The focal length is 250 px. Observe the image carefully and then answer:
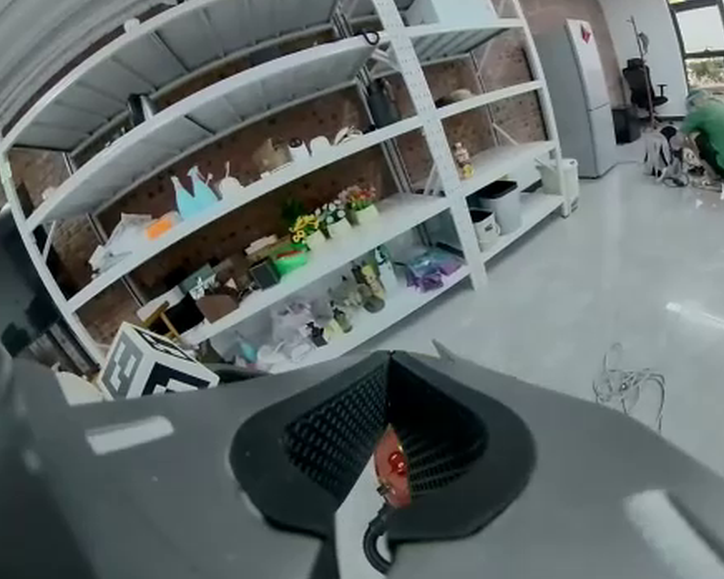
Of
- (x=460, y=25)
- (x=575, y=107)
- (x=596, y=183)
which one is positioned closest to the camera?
(x=460, y=25)

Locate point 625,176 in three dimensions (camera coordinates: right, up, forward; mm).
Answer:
(2400, 935, 1395)

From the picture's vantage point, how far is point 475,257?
126.7cm

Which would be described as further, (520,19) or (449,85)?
(449,85)

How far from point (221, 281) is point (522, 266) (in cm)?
164.8

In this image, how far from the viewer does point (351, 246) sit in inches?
43.21

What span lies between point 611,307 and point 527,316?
39.7cm

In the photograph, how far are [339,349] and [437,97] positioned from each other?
1.834 m

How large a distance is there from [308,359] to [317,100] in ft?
4.899

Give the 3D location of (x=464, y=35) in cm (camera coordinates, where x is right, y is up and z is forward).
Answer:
(55.0, 145.1, 91.4)

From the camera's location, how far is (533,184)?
78.10 inches

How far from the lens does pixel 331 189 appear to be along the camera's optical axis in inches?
60.34

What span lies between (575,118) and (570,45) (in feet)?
2.175

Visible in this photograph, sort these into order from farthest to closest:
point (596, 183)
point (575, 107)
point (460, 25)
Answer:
point (596, 183)
point (575, 107)
point (460, 25)

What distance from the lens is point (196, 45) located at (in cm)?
78.4

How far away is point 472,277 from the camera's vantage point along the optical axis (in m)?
1.318

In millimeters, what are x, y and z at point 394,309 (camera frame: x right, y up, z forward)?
(163, -104, 1284)

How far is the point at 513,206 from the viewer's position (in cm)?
121.7

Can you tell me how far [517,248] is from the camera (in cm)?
146.9

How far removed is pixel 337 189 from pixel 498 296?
46.36 inches

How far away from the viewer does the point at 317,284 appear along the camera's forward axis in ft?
5.539

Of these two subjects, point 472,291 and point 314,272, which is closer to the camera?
point 314,272

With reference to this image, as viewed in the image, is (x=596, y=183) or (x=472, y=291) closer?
(x=472, y=291)
